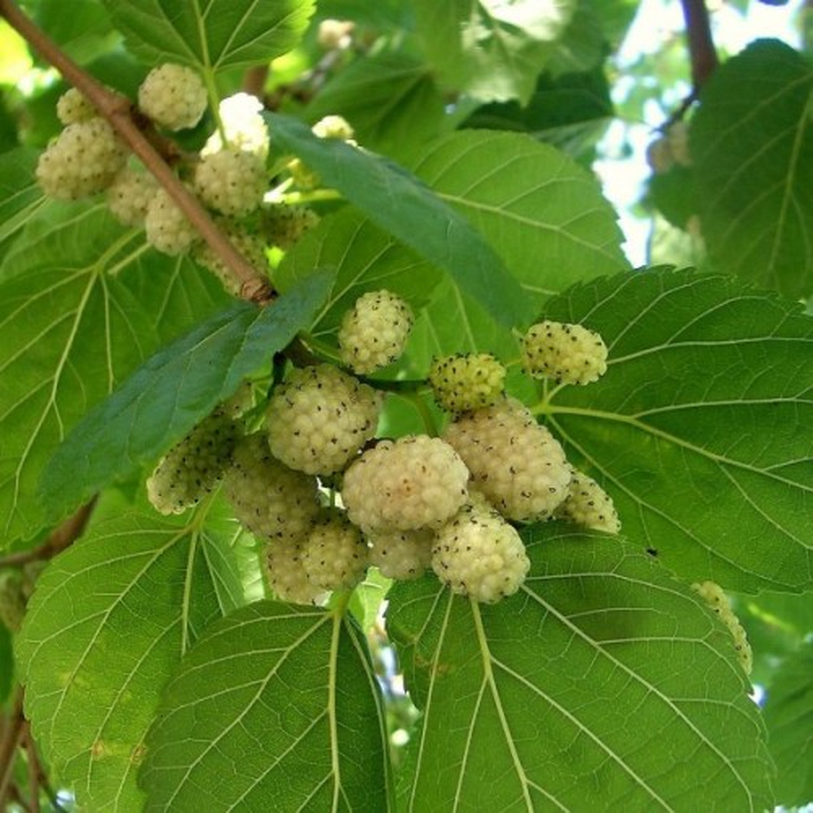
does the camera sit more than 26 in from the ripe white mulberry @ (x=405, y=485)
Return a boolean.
False
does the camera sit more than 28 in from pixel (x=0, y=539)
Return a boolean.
False
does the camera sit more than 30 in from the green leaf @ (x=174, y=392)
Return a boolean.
False
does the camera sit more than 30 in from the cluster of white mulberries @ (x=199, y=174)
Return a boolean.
False
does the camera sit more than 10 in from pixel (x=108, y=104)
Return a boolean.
True
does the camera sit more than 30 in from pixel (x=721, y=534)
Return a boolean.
False
